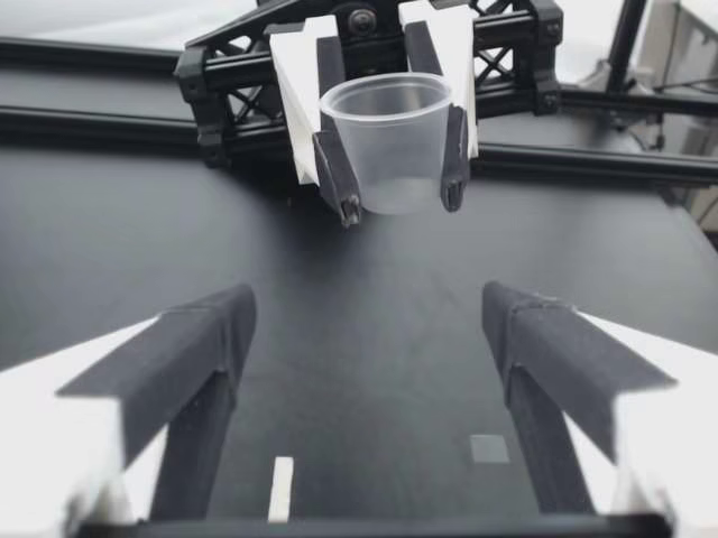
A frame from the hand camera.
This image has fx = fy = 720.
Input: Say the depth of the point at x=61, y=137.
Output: approx. 61.0cm
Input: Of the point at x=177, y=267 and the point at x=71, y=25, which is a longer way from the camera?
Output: the point at x=71, y=25
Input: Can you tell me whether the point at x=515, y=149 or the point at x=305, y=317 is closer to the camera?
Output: the point at x=305, y=317
